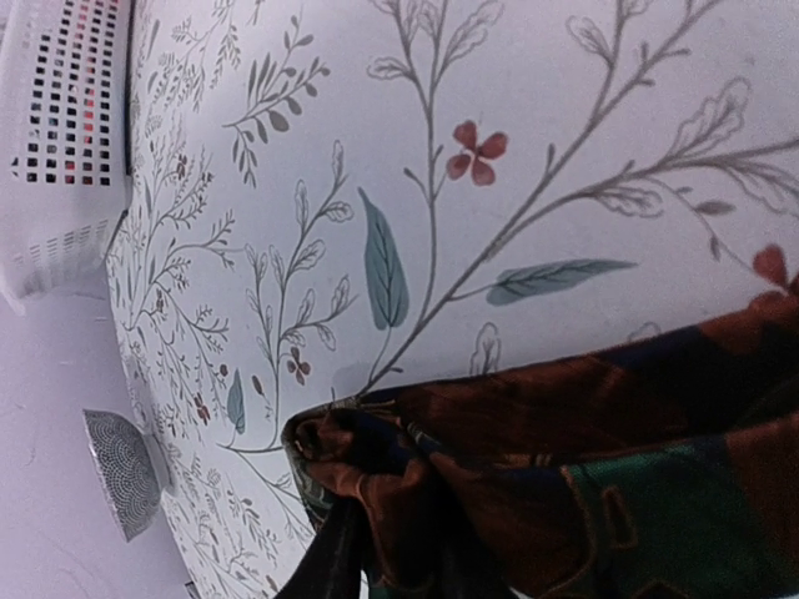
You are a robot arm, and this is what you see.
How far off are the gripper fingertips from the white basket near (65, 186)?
27.6cm.
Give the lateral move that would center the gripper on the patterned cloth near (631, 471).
3.2cm right.
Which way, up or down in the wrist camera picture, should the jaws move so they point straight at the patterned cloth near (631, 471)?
Up.
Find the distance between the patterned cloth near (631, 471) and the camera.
5.0cm.
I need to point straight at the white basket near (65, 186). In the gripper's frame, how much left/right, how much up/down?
21.7cm left, 5.8cm up.
